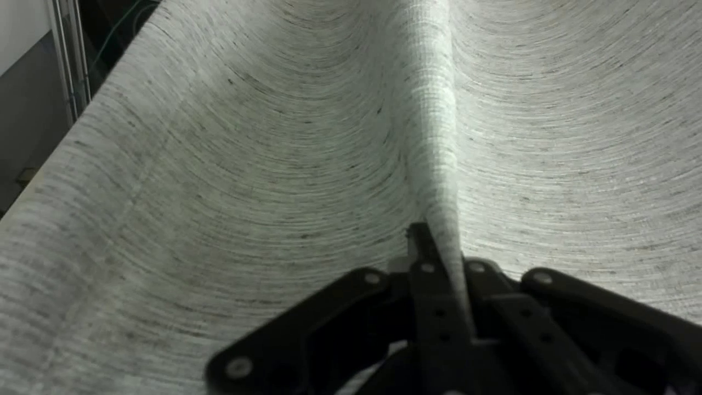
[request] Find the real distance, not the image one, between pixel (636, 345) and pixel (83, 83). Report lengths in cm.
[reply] About 182.0 centimeters.
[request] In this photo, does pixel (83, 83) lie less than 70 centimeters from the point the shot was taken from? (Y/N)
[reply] N.
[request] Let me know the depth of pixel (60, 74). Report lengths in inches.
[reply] About 57.7 inches.
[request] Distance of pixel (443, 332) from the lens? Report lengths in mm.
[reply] About 90 millimeters.
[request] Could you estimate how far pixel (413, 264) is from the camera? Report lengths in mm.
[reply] About 131 millimeters.
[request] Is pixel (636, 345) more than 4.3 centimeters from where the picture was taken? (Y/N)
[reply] Y.
